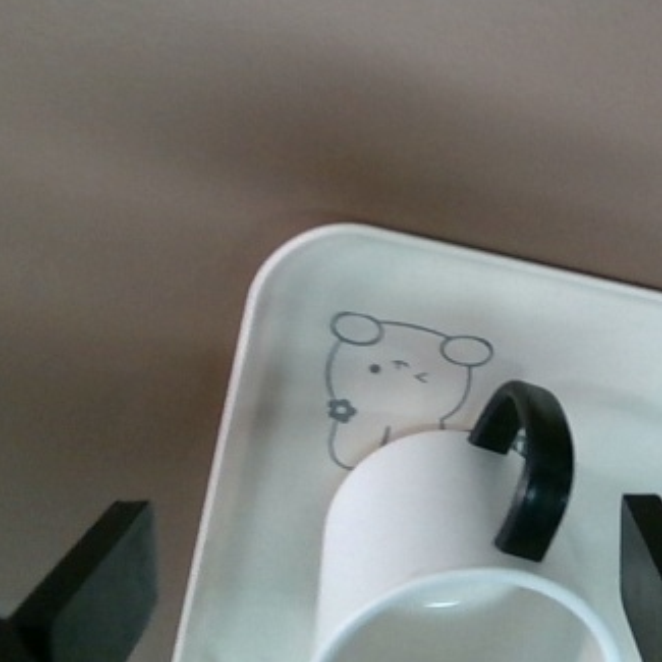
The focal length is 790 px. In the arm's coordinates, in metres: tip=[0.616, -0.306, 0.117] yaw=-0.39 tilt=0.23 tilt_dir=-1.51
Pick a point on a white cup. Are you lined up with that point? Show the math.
White cup: pixel (428, 614)
Where the gripper would land: (377, 291)
Error right in the image ≈ 0.015 m
Error up in the image ≈ -0.133 m
Image right, in the arm's axes = (cos(yaw), sin(yaw)) = (cos(-0.39), sin(-0.39)) = (0.925, -0.380)
Image up, in the arm's axes = (-sin(yaw), cos(yaw)) = (0.380, 0.925)
Move = error right × image right + error up × image up = 0.015 × (0.925, -0.380) + (-0.133) × (0.380, 0.925) = (-0.037, -0.129) m
Goal = tip + move = (0.616, -0.306) + (-0.037, -0.129) = (0.579, -0.435) m
Distance to move = √((-0.037)² + (-0.129)²) = 0.134 m
Lined up (within 0.02 m)? 0.134 ≥ 0.02, so no
